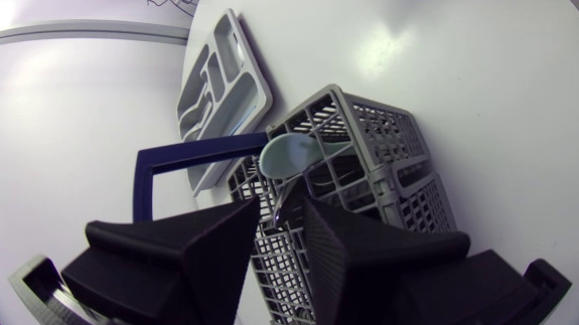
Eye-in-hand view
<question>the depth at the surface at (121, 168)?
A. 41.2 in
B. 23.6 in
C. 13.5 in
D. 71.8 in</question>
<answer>B</answer>
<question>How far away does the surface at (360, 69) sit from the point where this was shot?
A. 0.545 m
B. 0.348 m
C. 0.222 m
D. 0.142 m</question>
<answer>C</answer>
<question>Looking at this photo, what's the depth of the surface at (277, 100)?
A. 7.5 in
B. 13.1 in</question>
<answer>B</answer>
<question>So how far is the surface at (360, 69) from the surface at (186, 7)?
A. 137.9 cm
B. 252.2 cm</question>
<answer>A</answer>
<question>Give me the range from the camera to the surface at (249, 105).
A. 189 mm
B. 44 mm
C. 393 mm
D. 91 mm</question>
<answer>C</answer>
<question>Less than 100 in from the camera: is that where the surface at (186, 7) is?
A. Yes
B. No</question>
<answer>A</answer>
